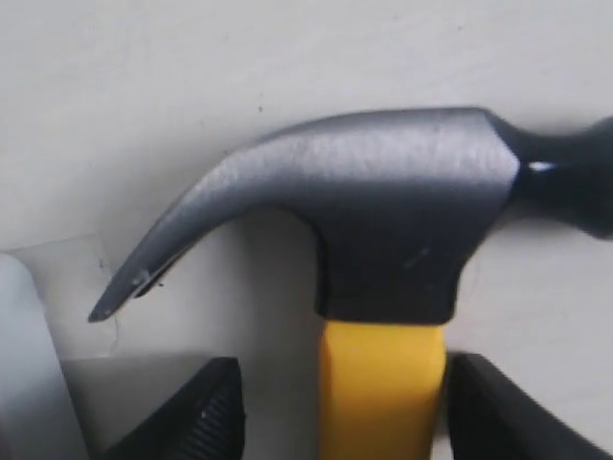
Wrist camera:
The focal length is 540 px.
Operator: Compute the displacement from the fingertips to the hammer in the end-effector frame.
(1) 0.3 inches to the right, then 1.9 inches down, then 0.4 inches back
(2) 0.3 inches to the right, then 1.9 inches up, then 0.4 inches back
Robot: (2) 0.3 inches to the right, then 1.9 inches up, then 0.4 inches back
